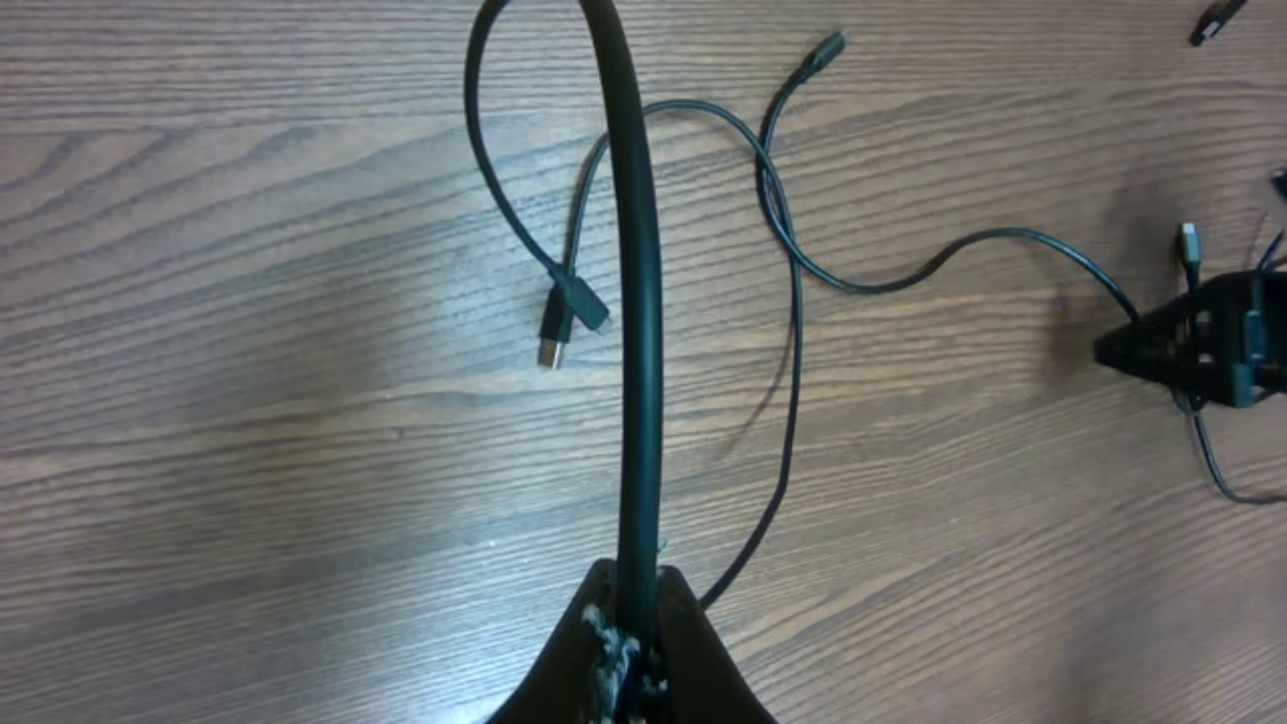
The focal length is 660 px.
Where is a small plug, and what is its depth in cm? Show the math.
Location: (556, 322)
Edges: (547, 366), (563, 293)
Span in the image = √((563 - 547)² + (366 - 293)²) = 75 px
Physical span ≈ 3.6 cm
Distance from the camera = focal length × physical span / span in the image = 660 × 3.6 / 75 = 31.7 cm
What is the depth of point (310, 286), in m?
0.287
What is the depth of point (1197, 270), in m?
0.453
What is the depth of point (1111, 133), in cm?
42.8
